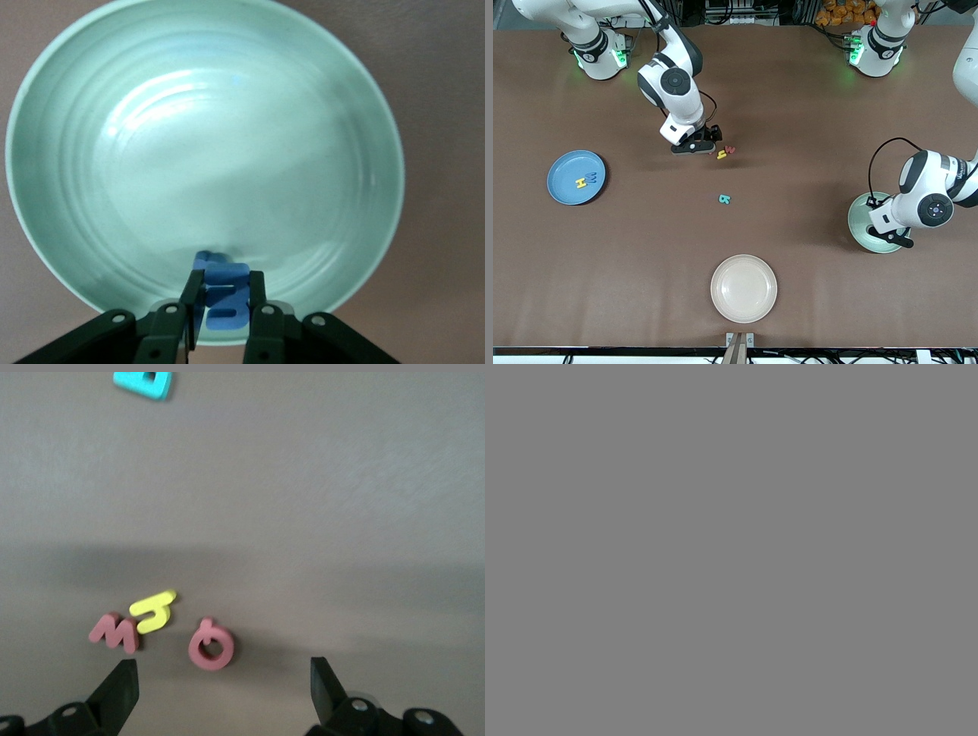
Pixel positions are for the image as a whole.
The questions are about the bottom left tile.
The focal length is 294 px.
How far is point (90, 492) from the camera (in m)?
0.209
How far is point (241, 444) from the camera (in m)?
0.200
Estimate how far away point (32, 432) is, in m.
0.205
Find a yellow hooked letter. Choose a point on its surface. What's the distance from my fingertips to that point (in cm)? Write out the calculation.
Where the fingertips would meet: at (224, 662), depth ~ 16.4 cm
Yellow hooked letter: at (164, 615), depth ~ 20.9 cm
Forward = object depth - fingertip depth = 20.9 - 16.4 = 4.5 cm
Right of the fingertips ~ -4.6 cm
Down from the fingertips ~ -1.7 cm
Total distance = sqrt(forward**2 + right**2 + down**2) = sqrt(4.5**2 + (-4.6)**2 + (-1.7)**2) = 6.7 cm
